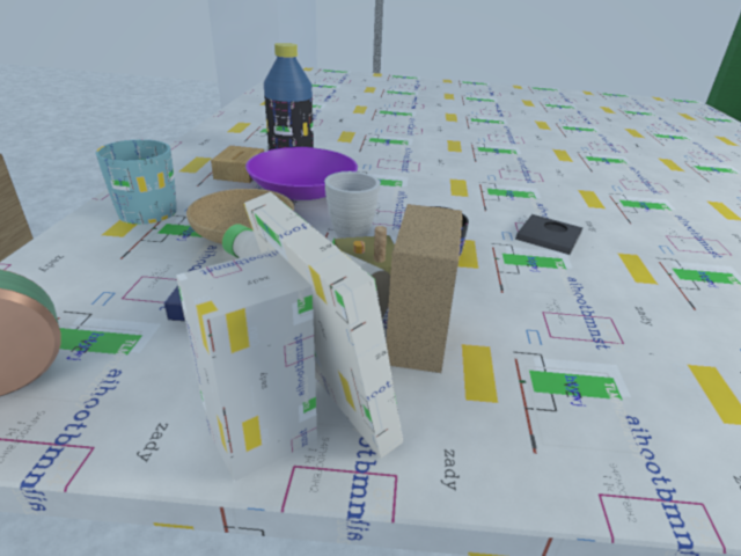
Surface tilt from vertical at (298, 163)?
Approximately 45°.
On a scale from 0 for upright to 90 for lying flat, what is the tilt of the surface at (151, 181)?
Approximately 4°.
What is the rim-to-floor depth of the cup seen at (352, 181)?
Approximately 5.4 centimeters.
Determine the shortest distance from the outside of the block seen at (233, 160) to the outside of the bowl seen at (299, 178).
Approximately 0.8 centimeters.
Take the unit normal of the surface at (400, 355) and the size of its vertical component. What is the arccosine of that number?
Approximately 90°.
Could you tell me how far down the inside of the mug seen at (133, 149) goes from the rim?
Approximately 7.1 centimeters.
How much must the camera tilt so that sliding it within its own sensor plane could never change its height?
Approximately 57°.
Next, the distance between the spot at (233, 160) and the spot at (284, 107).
Approximately 9.8 centimeters.
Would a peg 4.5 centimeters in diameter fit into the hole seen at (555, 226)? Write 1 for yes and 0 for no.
0
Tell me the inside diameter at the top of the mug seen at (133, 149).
Approximately 6.7 centimeters.
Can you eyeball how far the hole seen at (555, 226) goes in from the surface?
Approximately 0.4 centimeters.
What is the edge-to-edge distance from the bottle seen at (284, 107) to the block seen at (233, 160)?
Approximately 0.9 centimeters.
